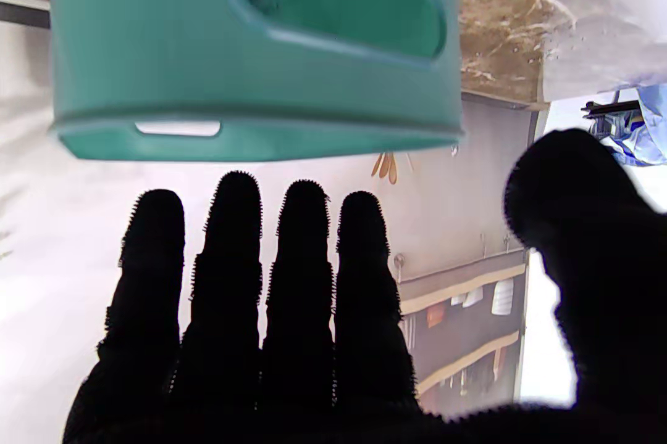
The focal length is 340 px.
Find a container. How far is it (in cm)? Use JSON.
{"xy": [252, 74], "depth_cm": 8.4}
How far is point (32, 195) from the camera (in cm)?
38.0
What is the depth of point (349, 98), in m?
0.099
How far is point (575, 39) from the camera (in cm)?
38.8
